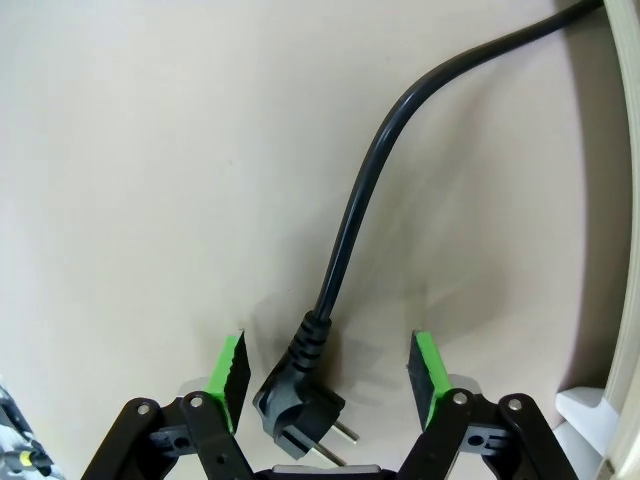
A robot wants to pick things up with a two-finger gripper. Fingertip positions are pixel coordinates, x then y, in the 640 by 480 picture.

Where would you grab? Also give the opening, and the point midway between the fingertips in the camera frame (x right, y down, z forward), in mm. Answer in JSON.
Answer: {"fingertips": [[314, 201], [386, 236]], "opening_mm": 31, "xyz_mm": [10, -11, 139]}

